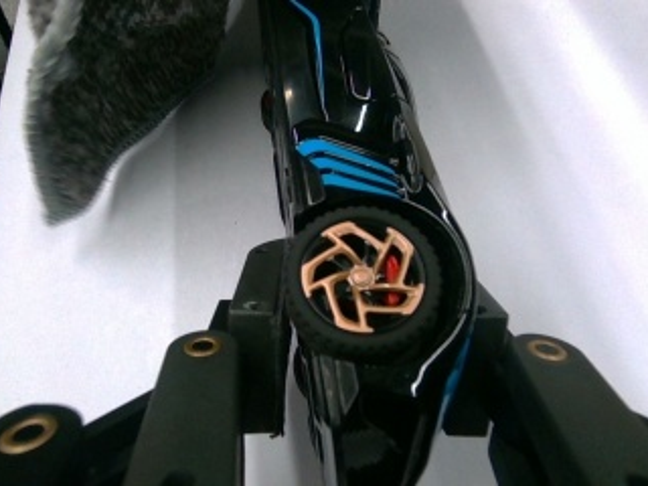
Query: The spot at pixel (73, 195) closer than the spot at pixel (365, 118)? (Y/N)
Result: N
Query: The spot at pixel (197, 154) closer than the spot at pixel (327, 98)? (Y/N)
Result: N
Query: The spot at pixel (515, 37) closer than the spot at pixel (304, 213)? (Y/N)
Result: N
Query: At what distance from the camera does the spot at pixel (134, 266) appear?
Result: It's 5.1 inches away.
